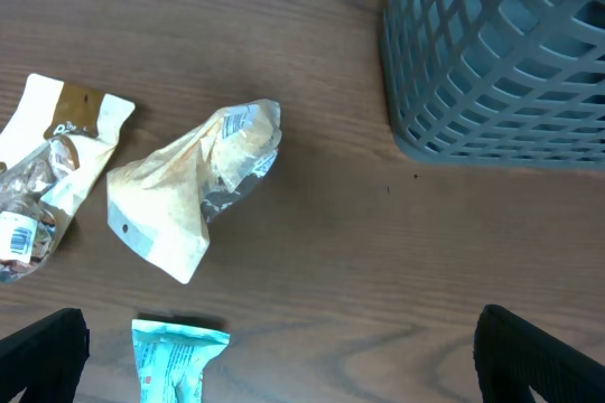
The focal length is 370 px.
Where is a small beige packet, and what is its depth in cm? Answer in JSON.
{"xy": [170, 190], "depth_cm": 31.5}
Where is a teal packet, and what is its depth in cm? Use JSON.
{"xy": [175, 347], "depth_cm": 29.2}
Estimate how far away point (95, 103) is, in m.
0.37
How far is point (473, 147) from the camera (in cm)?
35.2
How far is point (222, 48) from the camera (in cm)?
44.1
